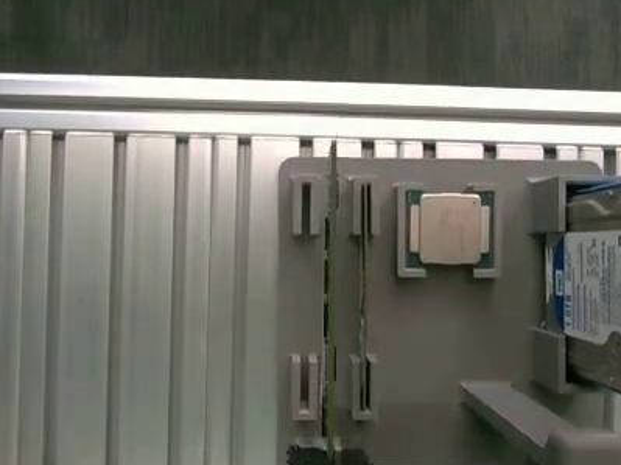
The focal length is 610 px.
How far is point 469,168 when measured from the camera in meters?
0.395

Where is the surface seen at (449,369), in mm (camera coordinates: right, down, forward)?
(87, 87, 388)

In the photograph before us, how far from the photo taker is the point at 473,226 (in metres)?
0.378

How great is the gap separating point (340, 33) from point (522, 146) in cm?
92.2

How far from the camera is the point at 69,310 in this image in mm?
385

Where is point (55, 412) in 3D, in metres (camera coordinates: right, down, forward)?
(-0.162, 0.115, 0.383)

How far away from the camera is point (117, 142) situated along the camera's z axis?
396 mm

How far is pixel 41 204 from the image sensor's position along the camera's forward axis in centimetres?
38.6

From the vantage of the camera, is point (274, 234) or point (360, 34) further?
point (360, 34)

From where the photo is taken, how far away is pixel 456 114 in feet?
1.338

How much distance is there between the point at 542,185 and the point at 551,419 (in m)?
0.143

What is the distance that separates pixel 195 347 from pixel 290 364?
0.061 m

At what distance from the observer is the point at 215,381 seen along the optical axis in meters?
0.388

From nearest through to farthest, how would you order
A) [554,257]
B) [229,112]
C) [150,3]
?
1. [554,257]
2. [229,112]
3. [150,3]

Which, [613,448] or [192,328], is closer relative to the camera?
[613,448]

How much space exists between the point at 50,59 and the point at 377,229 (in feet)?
3.509

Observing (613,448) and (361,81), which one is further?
(361,81)

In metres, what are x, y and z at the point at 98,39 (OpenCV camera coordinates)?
(-0.425, -0.387, 1.220)

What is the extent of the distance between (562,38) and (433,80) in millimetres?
291

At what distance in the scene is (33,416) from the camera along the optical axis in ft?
1.253

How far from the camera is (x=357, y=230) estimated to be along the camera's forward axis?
366 millimetres

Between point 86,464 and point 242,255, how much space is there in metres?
0.165

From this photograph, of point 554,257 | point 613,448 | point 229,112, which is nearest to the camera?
point 613,448
